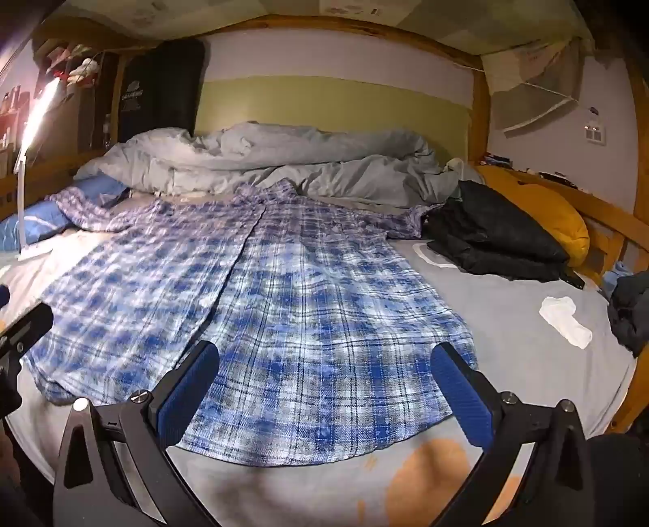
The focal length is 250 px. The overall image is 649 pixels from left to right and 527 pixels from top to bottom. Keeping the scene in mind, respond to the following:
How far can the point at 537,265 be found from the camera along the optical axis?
1.211 ft

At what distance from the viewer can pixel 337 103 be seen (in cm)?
104.9

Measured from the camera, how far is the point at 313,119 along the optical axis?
42.55 inches

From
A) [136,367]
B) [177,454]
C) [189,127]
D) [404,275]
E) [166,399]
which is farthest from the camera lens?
[189,127]

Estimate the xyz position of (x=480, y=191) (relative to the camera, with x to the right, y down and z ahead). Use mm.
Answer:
(328, -166, 429)

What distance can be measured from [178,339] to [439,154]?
1.429 m

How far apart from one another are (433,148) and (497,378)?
1309 millimetres

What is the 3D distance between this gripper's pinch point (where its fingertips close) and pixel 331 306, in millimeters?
153

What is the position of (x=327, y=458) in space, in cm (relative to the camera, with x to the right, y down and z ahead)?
(0.3, 13.2, 14.0)

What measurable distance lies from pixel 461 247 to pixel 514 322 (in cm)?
17.3

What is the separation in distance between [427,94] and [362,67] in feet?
1.239

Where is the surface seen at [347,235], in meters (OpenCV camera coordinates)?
(0.050, -0.075, 0.530)

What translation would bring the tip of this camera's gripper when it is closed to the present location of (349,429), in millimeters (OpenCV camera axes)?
(18, 83, 31)

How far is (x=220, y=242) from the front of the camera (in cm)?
45.0

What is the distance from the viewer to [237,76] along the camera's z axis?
0.948m

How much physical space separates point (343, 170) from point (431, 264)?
0.547 m

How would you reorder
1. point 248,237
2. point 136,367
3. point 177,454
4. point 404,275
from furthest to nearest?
point 248,237 → point 404,275 → point 136,367 → point 177,454

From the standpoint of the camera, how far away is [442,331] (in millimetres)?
228

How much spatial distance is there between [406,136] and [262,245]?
91.6 cm

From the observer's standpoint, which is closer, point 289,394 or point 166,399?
point 166,399

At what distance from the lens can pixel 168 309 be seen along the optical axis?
253 millimetres

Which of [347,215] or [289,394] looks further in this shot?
[347,215]

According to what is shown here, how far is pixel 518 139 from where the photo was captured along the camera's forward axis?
0.832 metres

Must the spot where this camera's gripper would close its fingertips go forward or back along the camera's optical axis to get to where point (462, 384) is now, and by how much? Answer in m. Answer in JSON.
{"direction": "back", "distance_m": 0.053}

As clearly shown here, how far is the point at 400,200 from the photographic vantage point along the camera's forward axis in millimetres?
847

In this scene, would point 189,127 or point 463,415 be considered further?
point 189,127

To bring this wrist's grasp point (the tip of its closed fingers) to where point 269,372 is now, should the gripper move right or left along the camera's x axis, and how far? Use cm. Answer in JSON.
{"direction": "left", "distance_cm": 4.6}
